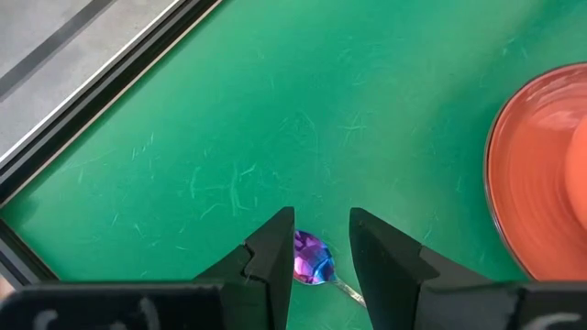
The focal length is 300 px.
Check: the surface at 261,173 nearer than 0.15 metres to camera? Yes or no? No.
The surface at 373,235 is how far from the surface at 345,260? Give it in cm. I get 22.8 centimetres.
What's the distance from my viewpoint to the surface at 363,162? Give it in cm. It's about 32.6 centimetres away.
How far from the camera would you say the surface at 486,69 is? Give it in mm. Looks like 366 millimetres.
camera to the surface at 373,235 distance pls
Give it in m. It's about 0.081 metres away.
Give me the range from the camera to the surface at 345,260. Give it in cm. About 29.5 centimetres.
